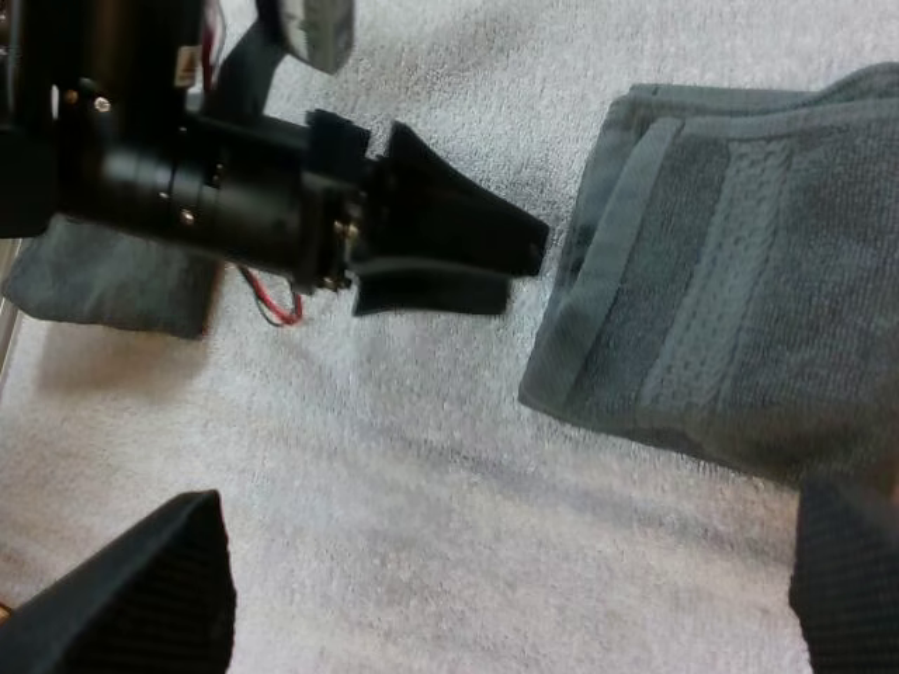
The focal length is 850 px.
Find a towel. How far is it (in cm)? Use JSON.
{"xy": [731, 281], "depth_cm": 32.7}
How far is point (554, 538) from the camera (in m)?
0.36
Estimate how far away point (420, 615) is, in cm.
38.9
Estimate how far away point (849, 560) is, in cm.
9.1
